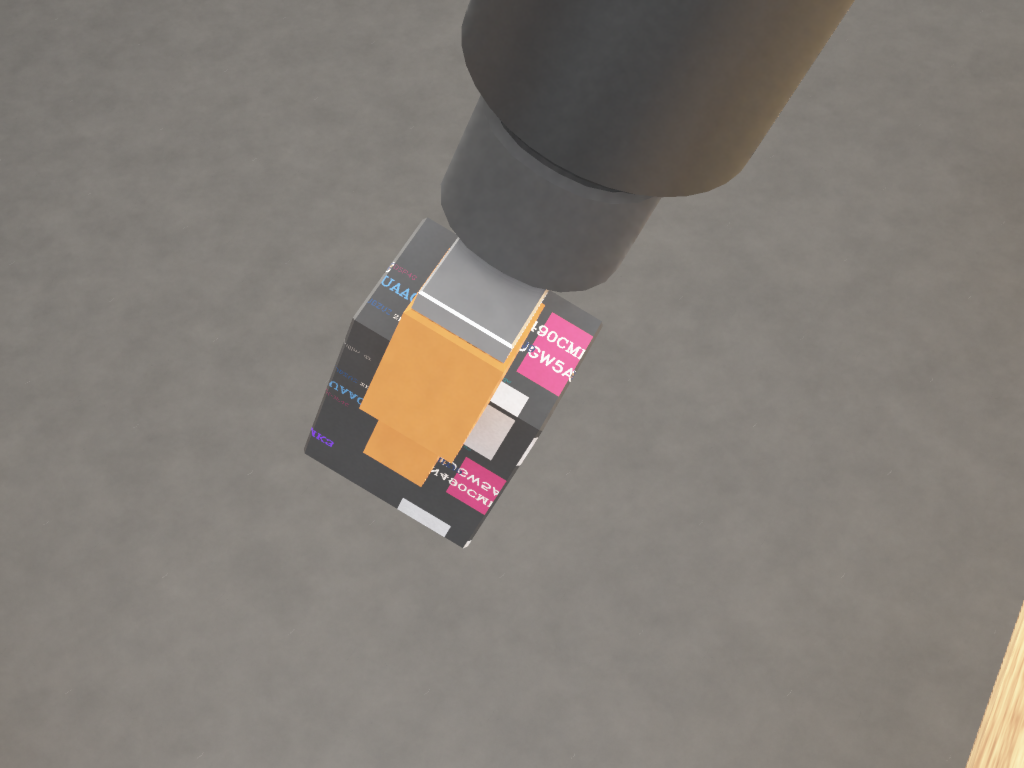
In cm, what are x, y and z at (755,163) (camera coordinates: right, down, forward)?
(33.2, -30.0, 207.4)

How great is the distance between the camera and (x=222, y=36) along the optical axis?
2.315m

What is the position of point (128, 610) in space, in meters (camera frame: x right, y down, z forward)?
(-0.397, 0.234, 1.576)

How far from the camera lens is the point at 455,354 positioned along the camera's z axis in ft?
1.030

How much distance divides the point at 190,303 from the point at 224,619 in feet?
1.607

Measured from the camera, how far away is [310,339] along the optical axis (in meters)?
1.851

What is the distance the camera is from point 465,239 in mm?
316

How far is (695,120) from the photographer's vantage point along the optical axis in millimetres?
280

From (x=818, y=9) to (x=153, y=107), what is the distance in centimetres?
203.4

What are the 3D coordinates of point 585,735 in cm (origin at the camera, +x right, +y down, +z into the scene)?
(7.1, 33.8, 146.4)

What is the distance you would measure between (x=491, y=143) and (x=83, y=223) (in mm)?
1810

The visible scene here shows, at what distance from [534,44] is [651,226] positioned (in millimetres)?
1722

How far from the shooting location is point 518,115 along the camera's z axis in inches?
11.42

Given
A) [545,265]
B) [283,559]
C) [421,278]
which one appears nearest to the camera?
[545,265]

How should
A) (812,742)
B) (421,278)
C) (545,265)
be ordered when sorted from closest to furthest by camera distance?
(545,265) < (421,278) < (812,742)

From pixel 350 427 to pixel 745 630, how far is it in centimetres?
120.5

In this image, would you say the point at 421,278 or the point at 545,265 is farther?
the point at 421,278

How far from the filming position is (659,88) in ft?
0.898

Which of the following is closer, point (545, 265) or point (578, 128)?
point (578, 128)

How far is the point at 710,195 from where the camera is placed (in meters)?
2.029

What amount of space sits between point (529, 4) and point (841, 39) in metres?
2.108

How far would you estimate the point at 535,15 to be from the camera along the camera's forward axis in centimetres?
27.7

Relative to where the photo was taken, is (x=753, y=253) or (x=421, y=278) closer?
(x=421, y=278)
